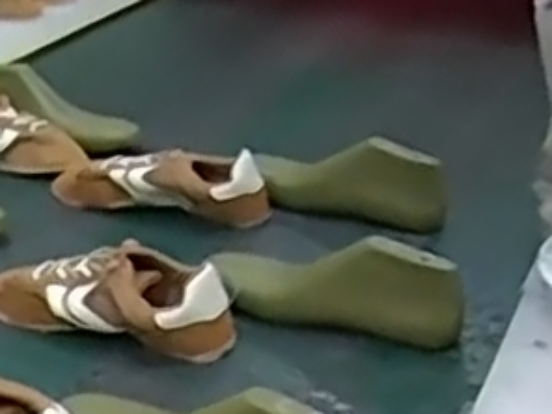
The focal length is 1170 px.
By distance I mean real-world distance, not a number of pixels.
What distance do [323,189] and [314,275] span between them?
0.269 meters

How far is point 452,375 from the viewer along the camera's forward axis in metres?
1.050

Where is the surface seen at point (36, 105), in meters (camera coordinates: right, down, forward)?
(-0.309, -0.131, 1.503)

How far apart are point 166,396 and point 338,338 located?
172mm

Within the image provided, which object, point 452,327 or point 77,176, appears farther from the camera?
point 77,176

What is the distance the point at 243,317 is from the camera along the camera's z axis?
1.126 metres

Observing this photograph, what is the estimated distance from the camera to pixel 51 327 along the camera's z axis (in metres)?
1.066

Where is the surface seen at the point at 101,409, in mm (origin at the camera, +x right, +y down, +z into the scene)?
(-134, 156, 893)

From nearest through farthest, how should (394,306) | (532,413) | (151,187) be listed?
(532,413)
(394,306)
(151,187)

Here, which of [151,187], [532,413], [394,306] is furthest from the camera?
[151,187]

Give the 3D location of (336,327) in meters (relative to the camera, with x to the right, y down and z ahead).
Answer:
(0.059, 0.117, 1.132)

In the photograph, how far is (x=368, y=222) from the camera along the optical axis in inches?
53.47

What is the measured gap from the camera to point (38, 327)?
1.069 metres

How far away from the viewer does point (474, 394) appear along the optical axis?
1.017 meters

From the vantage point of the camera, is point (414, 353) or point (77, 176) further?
point (77, 176)

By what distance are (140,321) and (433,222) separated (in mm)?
422

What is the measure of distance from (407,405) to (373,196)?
1.237 feet

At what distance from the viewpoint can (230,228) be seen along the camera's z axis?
1322mm

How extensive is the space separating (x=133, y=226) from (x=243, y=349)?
29.4 cm

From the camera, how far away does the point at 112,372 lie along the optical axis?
1.055 m

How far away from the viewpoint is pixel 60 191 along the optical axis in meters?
1.363

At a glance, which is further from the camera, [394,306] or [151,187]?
[151,187]

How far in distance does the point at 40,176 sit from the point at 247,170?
0.917ft
